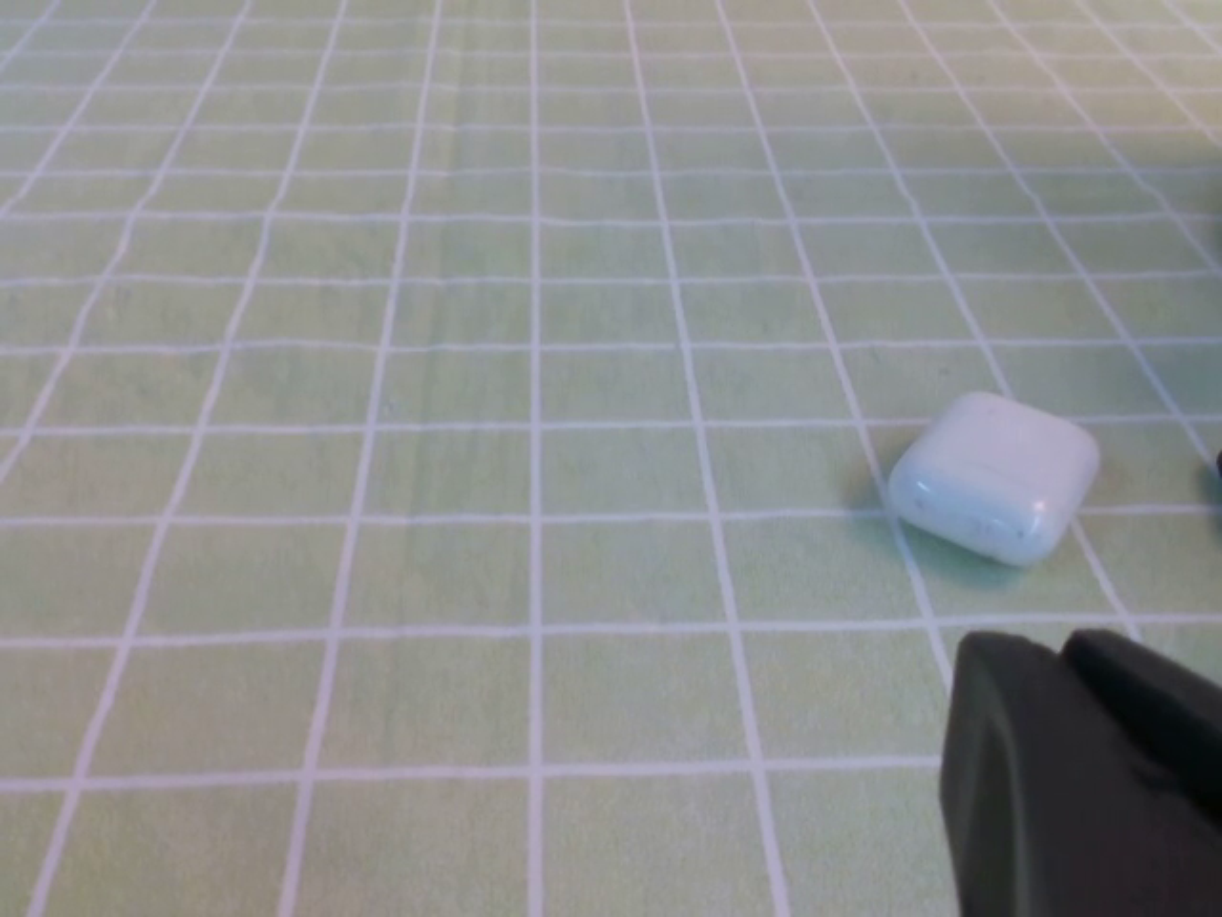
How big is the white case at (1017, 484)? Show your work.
Physical size ≈ 4.2 cm
Endpoints: (918, 441), (1075, 510)
Size in pixels = √((1075 − 918)² + (510 − 441)²) = 171 px
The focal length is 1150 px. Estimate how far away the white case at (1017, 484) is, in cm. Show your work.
Depth = focal length × physical size / size in pixels = 1150 × 4.2 / 171 = 28.2 cm
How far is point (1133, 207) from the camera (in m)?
0.440
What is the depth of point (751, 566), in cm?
29.5
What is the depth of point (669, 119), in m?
0.493
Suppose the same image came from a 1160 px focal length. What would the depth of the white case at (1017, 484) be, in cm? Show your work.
Depth = focal length × physical size / size in pixels = 1160 × 4.2 / 171 = 28.5 cm
